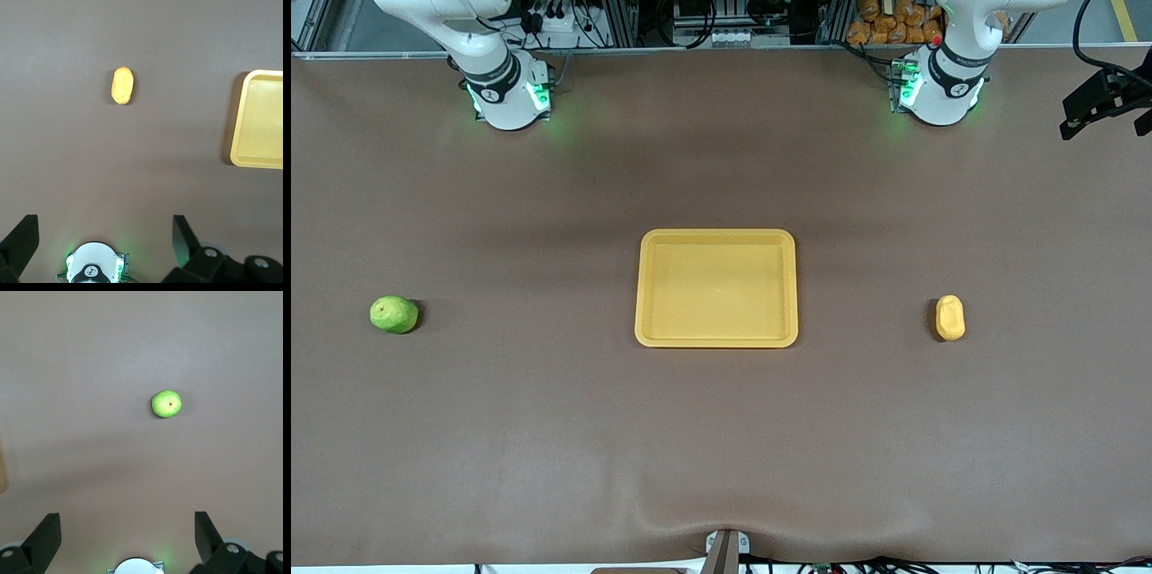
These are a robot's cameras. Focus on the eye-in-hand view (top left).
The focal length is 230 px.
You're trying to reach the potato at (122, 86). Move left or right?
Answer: right
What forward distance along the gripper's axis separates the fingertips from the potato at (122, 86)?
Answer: around 413 millimeters
